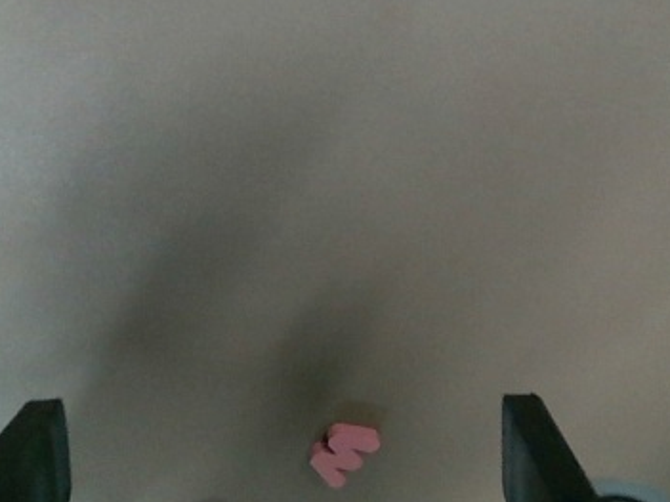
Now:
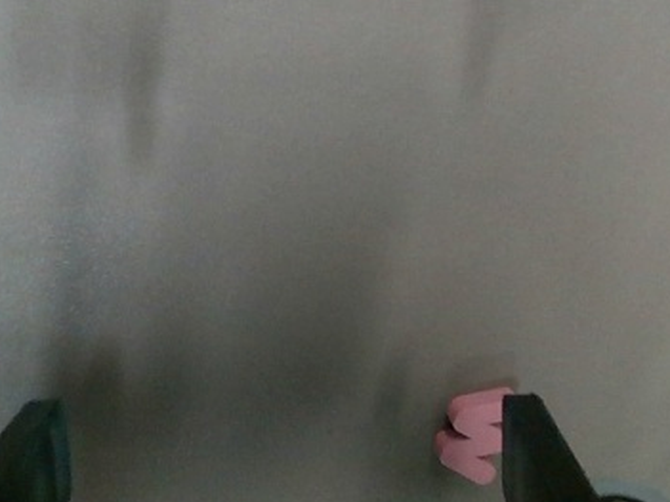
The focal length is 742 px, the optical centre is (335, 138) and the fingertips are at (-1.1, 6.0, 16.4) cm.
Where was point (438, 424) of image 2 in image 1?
[316, 439]
